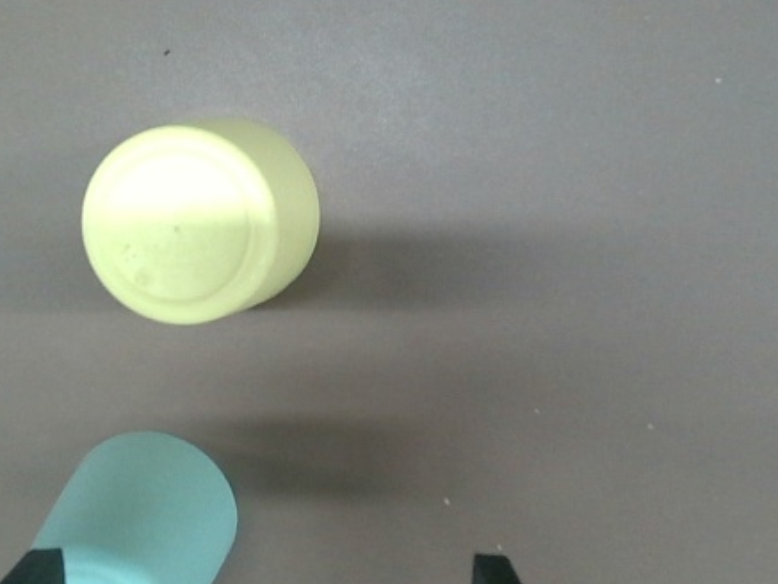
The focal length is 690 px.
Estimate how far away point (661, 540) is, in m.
0.30
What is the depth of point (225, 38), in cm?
26.1
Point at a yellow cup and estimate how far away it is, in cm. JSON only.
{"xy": [200, 210], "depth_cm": 19.1}
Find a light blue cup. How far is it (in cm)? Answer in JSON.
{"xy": [145, 517], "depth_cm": 24.1}
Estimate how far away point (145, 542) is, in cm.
23.0
